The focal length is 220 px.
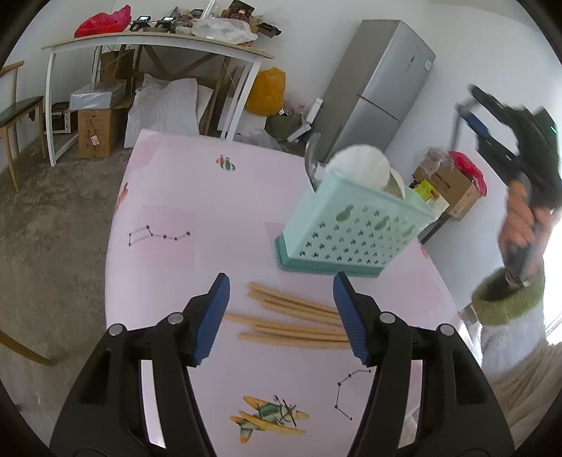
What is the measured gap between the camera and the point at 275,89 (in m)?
1.523

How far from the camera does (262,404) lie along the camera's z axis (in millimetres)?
141

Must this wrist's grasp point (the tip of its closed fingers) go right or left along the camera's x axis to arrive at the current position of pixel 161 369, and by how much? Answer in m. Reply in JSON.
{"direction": "left", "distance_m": 0.036}

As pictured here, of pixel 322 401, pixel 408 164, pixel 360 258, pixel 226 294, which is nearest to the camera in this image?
pixel 226 294

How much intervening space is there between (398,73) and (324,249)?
77.71 inches

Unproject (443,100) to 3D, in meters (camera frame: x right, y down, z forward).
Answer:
(1.471, -1.128, 1.310)

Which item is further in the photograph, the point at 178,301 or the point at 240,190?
the point at 240,190

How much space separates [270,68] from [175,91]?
3.412ft

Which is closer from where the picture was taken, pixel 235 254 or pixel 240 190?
pixel 235 254

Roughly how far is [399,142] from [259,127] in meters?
1.382

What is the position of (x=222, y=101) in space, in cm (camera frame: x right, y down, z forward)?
(-47.4, -96.6, 146.8)

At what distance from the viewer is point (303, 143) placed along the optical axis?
7.159ft

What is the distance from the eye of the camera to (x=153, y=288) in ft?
0.591

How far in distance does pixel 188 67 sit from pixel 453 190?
6.991 feet

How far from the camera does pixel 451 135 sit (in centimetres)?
130.1

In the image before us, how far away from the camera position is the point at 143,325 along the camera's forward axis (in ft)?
0.494

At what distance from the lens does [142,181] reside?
27.7cm

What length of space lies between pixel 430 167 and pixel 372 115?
741 mm

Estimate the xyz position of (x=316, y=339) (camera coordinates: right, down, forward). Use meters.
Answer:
(0.037, 0.127, 0.212)

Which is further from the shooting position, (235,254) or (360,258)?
(360,258)

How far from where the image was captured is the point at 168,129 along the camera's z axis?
117.5 centimetres

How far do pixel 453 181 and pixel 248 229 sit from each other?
4.801 ft

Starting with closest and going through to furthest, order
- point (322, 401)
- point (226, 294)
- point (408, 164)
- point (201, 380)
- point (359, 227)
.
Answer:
point (226, 294), point (201, 380), point (322, 401), point (359, 227), point (408, 164)

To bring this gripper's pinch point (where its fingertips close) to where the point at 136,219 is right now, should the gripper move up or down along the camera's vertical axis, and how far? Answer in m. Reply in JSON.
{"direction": "up", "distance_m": 0.041}

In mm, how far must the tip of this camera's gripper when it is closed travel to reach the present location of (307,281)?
149

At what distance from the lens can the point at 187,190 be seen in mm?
302

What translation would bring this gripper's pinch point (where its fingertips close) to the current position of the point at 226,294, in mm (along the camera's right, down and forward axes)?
(-29, 2, -25)
